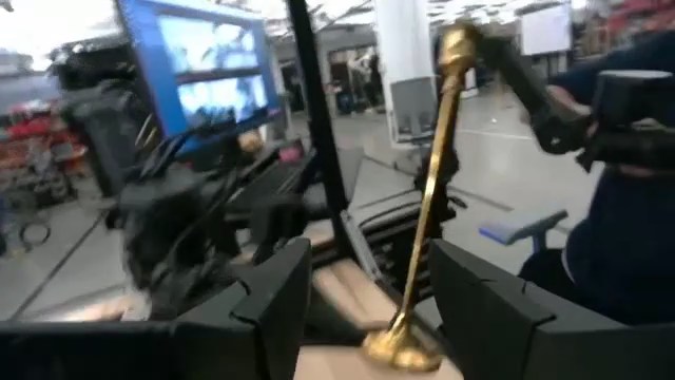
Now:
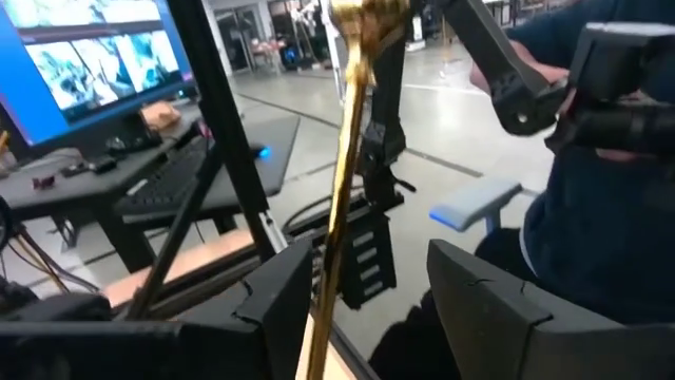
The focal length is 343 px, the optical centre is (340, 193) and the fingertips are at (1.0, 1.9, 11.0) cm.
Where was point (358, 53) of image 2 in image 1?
[456, 75]
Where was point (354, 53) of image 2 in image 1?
[453, 76]
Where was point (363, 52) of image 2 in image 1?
[458, 76]
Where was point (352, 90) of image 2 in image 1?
[450, 97]
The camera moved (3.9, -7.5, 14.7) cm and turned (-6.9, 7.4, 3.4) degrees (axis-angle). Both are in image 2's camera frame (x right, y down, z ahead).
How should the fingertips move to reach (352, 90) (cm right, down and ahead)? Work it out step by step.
Same point in image 1: (450, 97)
Lens distortion: small
With the camera's turn undone = (450, 97) rotated by (6.9, -7.4, -3.4) degrees = (399, 49)
Disparity in x = 399 - 352 = 47 px
Pixels from centre = 399 - 340 = 59 px
Depth = (focal length * move right - pixels from centre * move ahead) / disparity = (343 * 3.9 - 59 * 14.7) / 47 = (1337.7 - 867.3) / 47 = 470.4 / 47 = 10.0 cm
Right of the camera = (x - centre x) * depth / focal length = (352 - 340) * 10.0 / 343 = 0.3 cm
Down from the camera = (y - centre y) * depth / focal length = (90 - 193) * 10.0 / 343 = -3.0 cm
Offset = (right, down, depth) - fingertips = (0.3, -3.0, 10.0) - (1.0, 1.9, 11.0) = (-0.7, -4.9, -1.0) cm
Between the fingers? no
